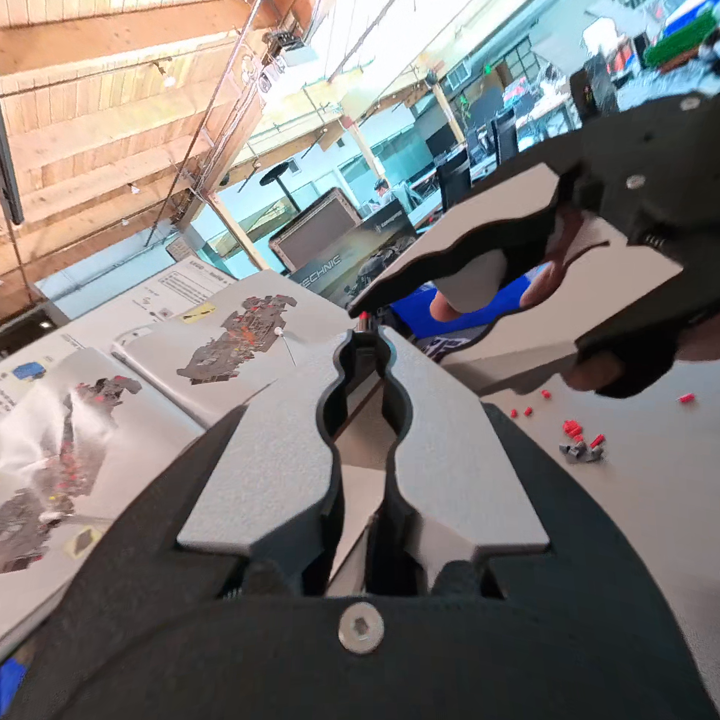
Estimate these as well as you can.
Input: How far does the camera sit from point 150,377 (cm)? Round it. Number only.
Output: 41
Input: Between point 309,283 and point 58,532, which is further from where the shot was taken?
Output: point 309,283
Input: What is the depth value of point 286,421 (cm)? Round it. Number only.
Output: 9
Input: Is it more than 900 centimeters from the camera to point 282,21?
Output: no
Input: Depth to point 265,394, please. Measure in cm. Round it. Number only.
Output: 10
